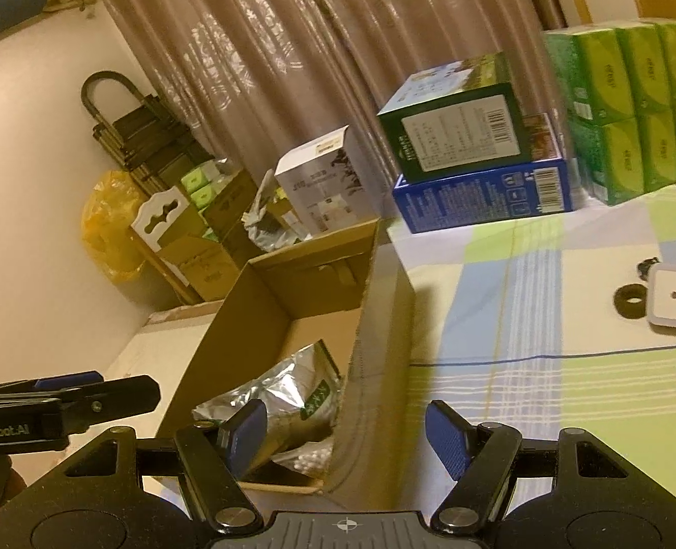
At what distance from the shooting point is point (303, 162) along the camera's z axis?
63.1cm

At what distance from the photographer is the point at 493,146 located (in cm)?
48.9

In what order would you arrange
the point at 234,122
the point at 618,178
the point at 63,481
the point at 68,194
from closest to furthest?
the point at 63,481 < the point at 618,178 < the point at 68,194 < the point at 234,122

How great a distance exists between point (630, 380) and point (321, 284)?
0.42 m

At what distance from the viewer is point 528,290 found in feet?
1.42

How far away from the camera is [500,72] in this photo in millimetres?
465

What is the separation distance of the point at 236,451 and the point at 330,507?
176mm

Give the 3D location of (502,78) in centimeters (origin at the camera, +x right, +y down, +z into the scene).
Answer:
(22.1, -27.6, 43.9)

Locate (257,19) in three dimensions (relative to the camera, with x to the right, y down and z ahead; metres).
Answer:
(-0.353, -1.130, 1.369)

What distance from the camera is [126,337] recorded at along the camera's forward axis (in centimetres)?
160.2

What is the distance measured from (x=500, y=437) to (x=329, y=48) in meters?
1.61

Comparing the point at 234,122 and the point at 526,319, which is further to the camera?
the point at 234,122

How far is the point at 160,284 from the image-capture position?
1762mm

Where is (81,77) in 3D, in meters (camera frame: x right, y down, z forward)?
(-1.319, -1.069, 1.442)

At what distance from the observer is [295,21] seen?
1.34m

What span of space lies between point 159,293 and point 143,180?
0.57 meters

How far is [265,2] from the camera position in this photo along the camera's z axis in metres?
1.30

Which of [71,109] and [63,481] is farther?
[71,109]

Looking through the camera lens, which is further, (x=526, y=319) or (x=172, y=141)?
(x=172, y=141)

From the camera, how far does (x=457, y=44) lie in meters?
1.24

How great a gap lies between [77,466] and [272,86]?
1.81 metres

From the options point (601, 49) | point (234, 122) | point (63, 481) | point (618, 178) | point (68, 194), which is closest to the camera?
point (63, 481)

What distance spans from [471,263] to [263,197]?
962 mm
